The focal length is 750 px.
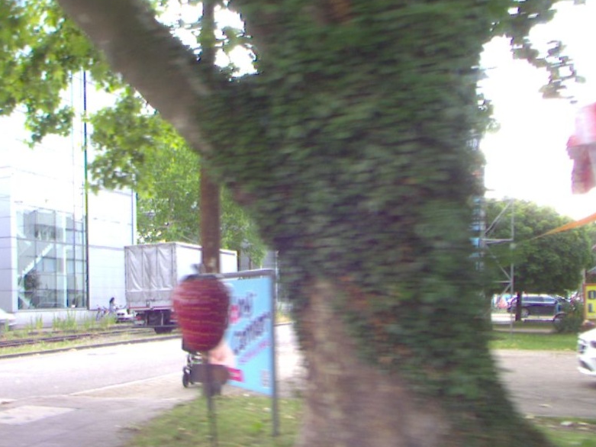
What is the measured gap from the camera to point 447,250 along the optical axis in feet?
14.8

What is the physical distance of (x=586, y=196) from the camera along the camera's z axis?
741 centimetres

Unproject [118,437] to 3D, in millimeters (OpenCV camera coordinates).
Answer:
(-1808, 2078, 7276)

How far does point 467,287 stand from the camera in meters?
4.80

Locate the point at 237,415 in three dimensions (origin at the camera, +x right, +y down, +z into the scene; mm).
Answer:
(-689, 2129, 8510)

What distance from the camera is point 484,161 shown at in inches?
180

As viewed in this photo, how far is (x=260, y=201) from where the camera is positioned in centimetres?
500

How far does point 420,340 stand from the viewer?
15.9ft

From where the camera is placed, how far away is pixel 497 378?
16.6 feet

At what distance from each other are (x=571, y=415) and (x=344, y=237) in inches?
232

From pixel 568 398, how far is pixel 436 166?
7437 mm

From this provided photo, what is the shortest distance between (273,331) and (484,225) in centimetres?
272

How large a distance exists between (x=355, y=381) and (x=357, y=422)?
280mm

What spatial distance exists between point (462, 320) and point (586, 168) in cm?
312

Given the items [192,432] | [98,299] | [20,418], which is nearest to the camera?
[192,432]

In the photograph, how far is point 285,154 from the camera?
4883 mm

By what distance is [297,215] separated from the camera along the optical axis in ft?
16.3

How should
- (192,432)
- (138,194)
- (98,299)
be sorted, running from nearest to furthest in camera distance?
(192,432)
(138,194)
(98,299)

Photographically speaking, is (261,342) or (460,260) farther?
(261,342)

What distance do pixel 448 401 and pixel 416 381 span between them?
251mm

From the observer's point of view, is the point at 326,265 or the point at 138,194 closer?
the point at 326,265

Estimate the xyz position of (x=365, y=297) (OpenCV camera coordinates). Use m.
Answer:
(0.42, 0.46, 4.90)

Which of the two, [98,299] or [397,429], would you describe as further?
[98,299]
